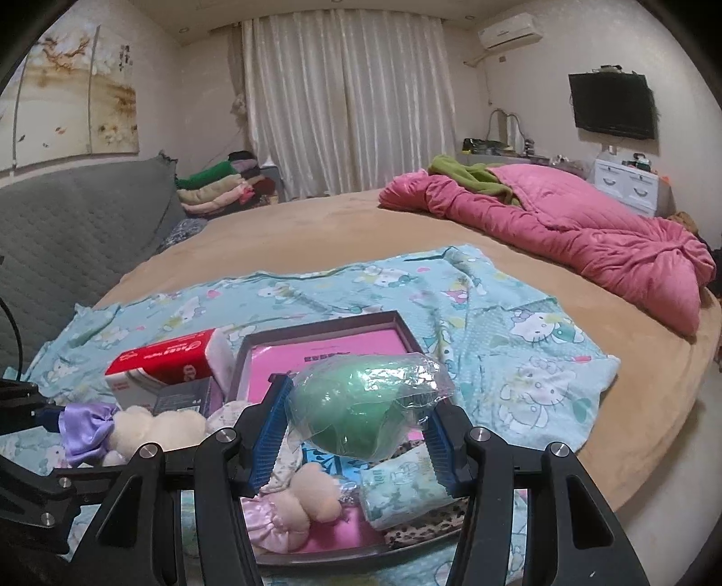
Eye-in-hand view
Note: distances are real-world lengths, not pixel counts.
The Euclidean distance from the spot at pixel x=516, y=382 to the spot at pixel x=383, y=150 measures 114.9 inches.
The depth of the spot at pixel x=312, y=216 is 47.4 inches.
The spot at pixel x=300, y=318 sits 18.9 inches from the camera.
The camera's distance to the spot at pixel x=170, y=399 comes out to 9.2 inches.
In terms of distance to the camera, between the spot at pixel x=139, y=331 and the spot at pixel x=516, y=382 the larger belongs to the spot at pixel x=139, y=331.
